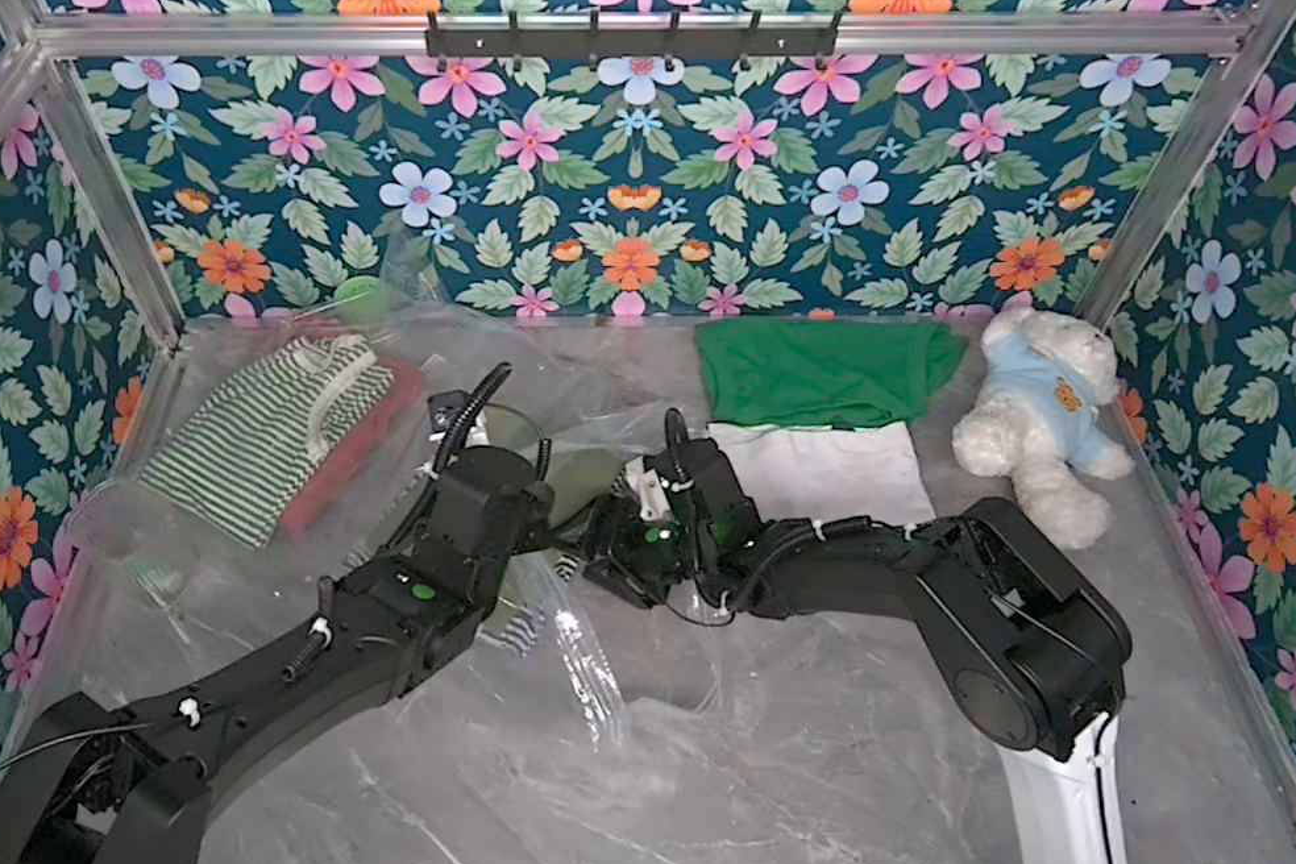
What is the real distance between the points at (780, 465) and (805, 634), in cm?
18.9
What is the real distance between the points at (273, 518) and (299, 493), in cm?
3.6
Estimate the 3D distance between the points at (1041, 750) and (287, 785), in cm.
62.8
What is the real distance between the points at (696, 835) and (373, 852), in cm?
27.9
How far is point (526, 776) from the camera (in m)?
0.870
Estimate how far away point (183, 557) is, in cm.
99.7
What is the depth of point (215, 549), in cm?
100.5
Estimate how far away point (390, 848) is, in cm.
83.5
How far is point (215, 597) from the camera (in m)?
0.990
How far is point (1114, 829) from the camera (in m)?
0.614
